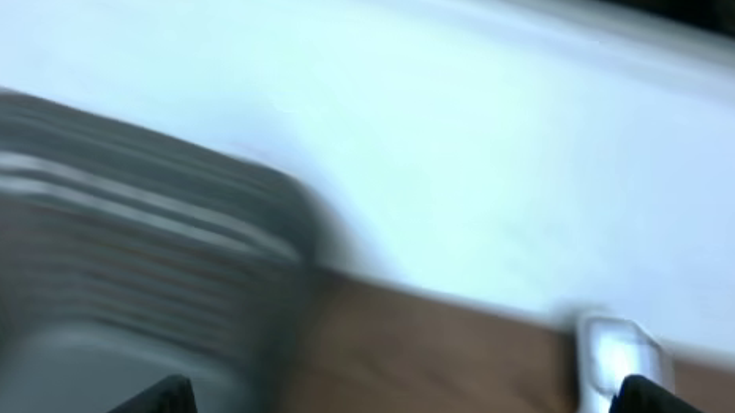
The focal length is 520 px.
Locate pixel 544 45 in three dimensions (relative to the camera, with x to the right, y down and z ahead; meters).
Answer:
(0.146, -0.132, 0.417)

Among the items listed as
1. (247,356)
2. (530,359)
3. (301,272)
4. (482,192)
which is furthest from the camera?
(530,359)

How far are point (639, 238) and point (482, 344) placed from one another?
0.732 feet

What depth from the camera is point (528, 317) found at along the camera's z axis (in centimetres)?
64.0

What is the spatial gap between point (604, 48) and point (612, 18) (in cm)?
3.3

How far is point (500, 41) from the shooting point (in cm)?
42.1

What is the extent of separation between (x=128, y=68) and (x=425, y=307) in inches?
16.57

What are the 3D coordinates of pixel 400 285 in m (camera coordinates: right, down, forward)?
(0.043, 0.100, 0.642)

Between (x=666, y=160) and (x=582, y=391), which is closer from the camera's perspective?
(x=666, y=160)

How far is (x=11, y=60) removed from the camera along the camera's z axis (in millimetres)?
515

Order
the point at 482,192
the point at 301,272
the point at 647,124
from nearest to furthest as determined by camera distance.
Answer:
the point at 301,272 < the point at 647,124 < the point at 482,192

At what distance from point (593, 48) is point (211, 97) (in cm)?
34.6

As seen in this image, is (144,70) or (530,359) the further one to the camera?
(530,359)

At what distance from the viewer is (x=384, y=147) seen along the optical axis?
0.51 m

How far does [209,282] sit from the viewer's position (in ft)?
1.43

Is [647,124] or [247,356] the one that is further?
[247,356]

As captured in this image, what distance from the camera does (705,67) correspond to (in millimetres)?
409

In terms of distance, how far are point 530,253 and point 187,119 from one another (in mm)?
390

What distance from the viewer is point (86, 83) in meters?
0.52

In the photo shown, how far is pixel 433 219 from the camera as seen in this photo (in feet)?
1.82

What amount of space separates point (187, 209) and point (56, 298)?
196 millimetres

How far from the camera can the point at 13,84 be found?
533 millimetres

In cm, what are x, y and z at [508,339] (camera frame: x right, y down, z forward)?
(17.8, 16.8, 63.3)
